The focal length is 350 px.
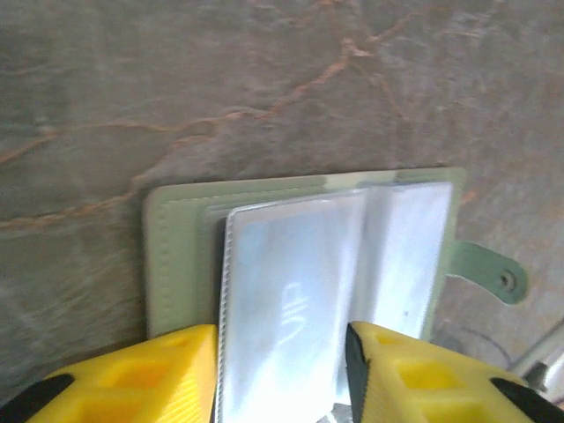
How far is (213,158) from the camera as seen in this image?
9.2cm

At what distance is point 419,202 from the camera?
5.62 inches

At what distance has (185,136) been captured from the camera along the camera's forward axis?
0.09 metres

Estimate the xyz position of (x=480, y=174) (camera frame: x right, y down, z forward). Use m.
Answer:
(0.118, -0.022, 0.201)

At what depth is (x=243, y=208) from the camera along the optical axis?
0.09m

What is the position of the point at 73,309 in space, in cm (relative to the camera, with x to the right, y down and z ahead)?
(-4.7, 2.3, 8.0)

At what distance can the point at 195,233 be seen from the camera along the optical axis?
92 millimetres

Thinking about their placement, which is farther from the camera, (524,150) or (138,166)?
(524,150)

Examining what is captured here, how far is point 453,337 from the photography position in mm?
240

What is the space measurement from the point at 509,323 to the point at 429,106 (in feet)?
0.93

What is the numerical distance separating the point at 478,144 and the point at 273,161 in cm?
14.1

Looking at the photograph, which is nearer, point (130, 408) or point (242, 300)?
point (130, 408)

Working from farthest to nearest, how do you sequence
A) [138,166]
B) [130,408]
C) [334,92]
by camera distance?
[334,92]
[138,166]
[130,408]

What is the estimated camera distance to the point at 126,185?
80mm

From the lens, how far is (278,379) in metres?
0.11

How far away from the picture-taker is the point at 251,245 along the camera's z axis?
0.09m

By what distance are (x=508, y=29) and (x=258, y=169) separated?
6.58 inches

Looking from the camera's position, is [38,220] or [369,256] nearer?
[38,220]

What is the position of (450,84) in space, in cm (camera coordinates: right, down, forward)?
(7.8, -5.8, 15.6)

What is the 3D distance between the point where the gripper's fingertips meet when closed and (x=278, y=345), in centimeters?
1.8

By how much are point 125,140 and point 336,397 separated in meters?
0.13

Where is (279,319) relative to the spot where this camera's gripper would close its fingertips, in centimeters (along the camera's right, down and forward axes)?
(-0.1, -0.2, 1.3)

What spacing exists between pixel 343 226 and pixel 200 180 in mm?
50

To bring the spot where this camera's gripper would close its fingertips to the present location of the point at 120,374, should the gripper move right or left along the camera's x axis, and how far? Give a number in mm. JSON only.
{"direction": "left", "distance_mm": 33}

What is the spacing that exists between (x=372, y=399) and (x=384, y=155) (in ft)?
0.31

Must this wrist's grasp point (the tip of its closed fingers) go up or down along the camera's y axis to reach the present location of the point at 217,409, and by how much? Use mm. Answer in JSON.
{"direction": "down", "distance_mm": 23}

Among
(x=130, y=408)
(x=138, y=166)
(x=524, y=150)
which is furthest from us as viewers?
(x=524, y=150)
